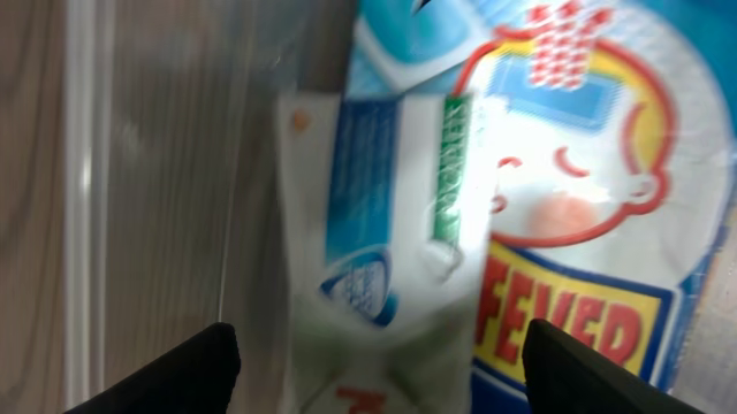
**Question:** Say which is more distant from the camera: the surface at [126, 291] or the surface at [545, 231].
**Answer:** the surface at [126, 291]

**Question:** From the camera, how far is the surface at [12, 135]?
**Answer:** 210 millimetres

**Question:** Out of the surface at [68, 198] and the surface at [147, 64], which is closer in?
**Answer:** the surface at [147, 64]

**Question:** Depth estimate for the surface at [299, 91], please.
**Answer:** 152 millimetres

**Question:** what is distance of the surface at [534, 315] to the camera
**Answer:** 98 millimetres

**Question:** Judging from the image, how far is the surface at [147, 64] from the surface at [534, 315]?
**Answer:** 193 millimetres

